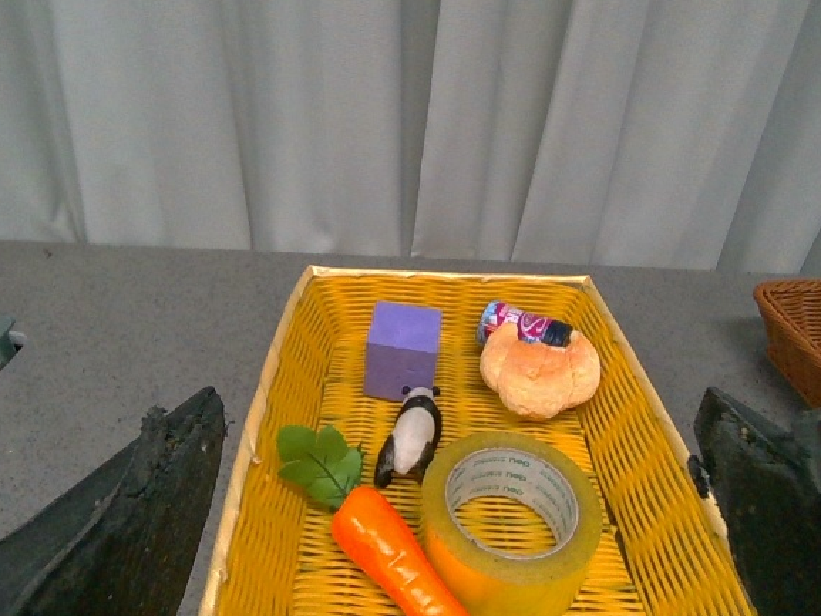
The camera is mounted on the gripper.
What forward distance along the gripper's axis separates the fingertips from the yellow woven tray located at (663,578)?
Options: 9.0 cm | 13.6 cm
13.6 cm
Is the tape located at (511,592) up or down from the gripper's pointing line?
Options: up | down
down
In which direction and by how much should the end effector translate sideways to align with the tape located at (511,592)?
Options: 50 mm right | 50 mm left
50 mm right
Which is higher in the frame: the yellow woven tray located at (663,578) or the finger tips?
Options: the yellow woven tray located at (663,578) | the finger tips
the finger tips
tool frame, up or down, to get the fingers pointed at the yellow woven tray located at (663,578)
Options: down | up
down
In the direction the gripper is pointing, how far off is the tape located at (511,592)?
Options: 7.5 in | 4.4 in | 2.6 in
4.4 in
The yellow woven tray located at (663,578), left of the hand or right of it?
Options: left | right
right
